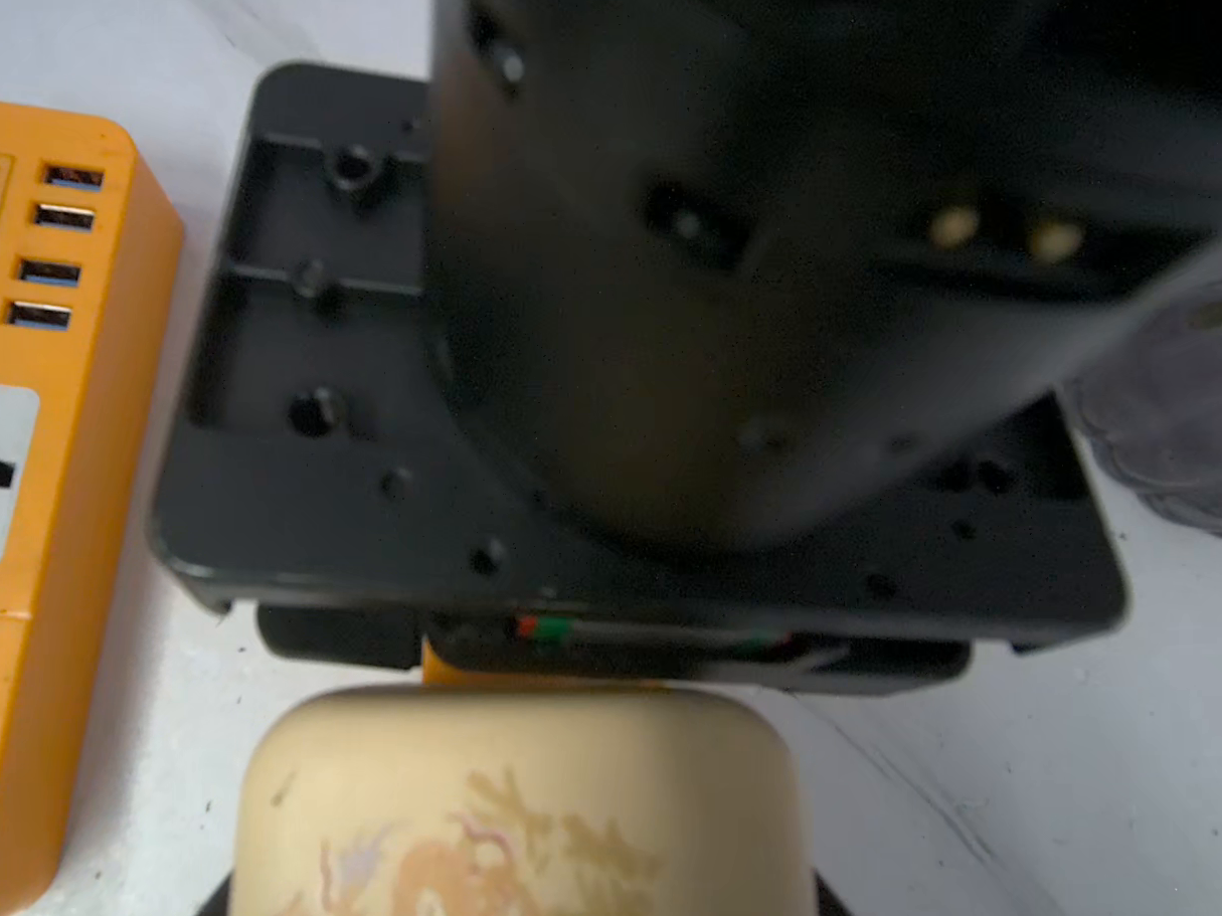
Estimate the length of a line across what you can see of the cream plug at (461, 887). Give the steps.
Physical span ≈ 5.5 cm
Edges: (231, 887), (814, 887)
Span in pixels = 814 − 231 = 583 px
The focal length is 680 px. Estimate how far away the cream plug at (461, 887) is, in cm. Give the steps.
Distance = focal length × physical span ÷ span in pixels = 680 × 5.5 ÷ 583 = 6.4 cm
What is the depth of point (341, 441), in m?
0.067
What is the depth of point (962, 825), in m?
0.173
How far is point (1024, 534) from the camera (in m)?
0.075
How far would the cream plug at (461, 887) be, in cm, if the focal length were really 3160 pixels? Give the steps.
Distance = focal length × physical span ÷ span in pixels = 3160 × 5.5 ÷ 583 = 29.8 cm
